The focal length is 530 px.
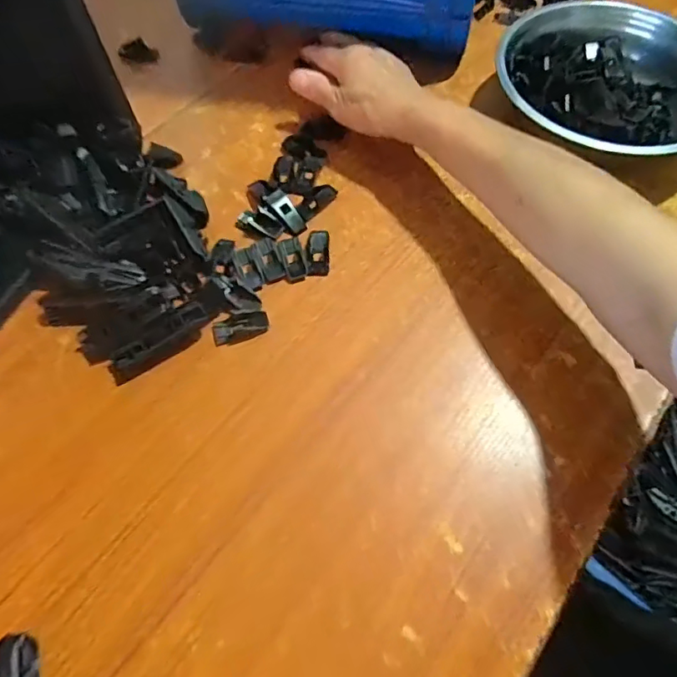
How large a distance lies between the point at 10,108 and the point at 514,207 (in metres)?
0.387

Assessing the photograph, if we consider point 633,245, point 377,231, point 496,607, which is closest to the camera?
point 633,245

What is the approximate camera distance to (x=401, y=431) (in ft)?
1.220

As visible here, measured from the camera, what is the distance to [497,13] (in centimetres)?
56.4

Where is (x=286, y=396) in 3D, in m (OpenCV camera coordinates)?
(-0.037, 0.041, 0.389)

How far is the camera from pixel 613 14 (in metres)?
0.458

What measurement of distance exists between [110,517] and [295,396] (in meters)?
0.142

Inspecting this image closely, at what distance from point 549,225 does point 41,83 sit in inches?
15.58

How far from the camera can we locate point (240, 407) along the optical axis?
1.269ft

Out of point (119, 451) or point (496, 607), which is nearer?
point (496, 607)

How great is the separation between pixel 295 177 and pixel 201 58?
0.219 metres

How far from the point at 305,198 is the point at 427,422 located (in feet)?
0.724

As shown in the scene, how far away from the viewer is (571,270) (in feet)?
1.045

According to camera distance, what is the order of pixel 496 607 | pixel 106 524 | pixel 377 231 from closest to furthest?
1. pixel 496 607
2. pixel 106 524
3. pixel 377 231

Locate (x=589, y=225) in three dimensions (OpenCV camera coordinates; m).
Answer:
(0.148, -0.067, 0.303)

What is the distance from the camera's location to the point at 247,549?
0.344 metres

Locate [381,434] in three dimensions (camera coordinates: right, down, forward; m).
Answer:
(0.030, 0.066, 0.372)

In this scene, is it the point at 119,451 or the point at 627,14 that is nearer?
the point at 119,451

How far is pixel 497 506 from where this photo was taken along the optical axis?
345mm

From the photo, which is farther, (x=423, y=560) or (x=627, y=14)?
(x=627, y=14)

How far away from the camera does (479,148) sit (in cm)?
36.2

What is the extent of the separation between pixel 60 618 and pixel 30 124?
0.354 m

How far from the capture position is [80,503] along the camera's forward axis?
35.9 cm
